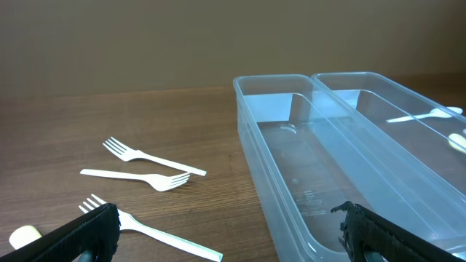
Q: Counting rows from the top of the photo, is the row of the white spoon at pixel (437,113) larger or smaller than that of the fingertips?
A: The row number is smaller for the white spoon at pixel (437,113).
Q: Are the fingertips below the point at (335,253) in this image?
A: No.
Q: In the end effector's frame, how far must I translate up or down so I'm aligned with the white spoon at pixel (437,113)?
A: In the gripper's own frame, the vertical correction needed to align with the white spoon at pixel (437,113) is 0.045 m down.
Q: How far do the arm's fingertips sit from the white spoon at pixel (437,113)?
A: The distance from the fingertips to the white spoon at pixel (437,113) is 0.361 m.
